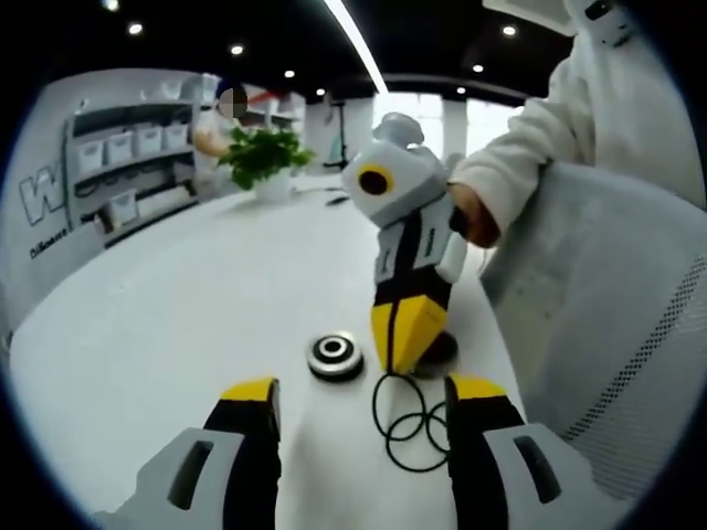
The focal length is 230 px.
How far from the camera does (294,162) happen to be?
29.74 inches

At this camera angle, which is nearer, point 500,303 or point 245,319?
point 245,319

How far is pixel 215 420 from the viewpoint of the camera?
65 millimetres

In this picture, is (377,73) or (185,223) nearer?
(185,223)

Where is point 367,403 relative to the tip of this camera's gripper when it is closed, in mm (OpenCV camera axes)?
(2, 31, 27)

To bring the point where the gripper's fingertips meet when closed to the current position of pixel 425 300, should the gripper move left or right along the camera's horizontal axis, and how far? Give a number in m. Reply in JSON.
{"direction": "right", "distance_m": 0.035}

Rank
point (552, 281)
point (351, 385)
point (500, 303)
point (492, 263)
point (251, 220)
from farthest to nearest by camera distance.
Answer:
point (251, 220) > point (492, 263) > point (500, 303) > point (552, 281) > point (351, 385)

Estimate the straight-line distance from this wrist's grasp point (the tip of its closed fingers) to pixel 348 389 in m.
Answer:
0.05

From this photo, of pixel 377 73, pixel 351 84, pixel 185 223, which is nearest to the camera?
pixel 185 223

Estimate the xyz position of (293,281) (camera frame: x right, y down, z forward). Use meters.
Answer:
(-0.084, 0.011, 0.293)

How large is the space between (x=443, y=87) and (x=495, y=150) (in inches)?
209.70

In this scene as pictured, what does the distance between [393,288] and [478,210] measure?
0.13 m

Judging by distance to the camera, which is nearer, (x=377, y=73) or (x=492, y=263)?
(x=492, y=263)

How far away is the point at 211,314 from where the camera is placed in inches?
8.97

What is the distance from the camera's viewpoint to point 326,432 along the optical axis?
0.12m

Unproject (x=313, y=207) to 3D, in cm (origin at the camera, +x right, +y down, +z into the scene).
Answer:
(-13.9, -19.8, 68.9)

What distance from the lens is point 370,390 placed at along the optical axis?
0.15 meters

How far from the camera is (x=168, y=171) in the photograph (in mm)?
1827

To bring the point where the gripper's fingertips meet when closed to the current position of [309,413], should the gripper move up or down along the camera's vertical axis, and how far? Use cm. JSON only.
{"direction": "down", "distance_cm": 3.6}

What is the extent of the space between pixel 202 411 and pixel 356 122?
5.39 m

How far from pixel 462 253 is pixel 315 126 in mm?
5287

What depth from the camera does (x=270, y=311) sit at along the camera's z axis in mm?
235

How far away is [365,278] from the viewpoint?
0.30m

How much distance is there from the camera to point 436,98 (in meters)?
3.79

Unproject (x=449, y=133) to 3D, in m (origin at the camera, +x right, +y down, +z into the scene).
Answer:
(1.890, -2.919, 4.060)

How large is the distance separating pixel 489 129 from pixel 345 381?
5502 mm

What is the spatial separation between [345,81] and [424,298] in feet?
17.73
